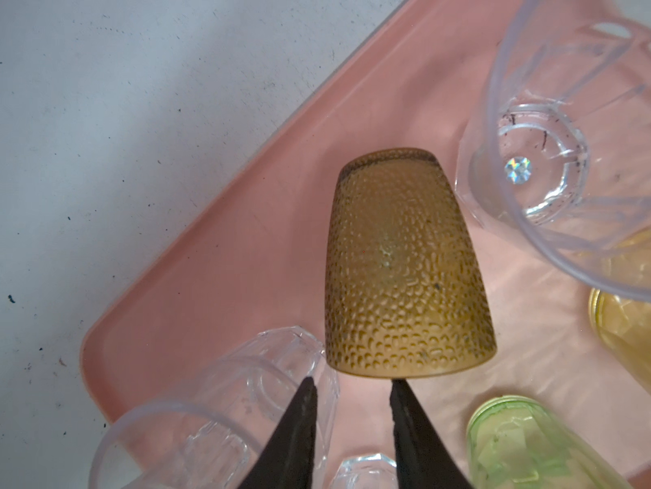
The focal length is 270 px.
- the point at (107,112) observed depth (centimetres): 21.0
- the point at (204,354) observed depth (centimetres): 20.3
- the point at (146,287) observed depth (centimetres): 21.0
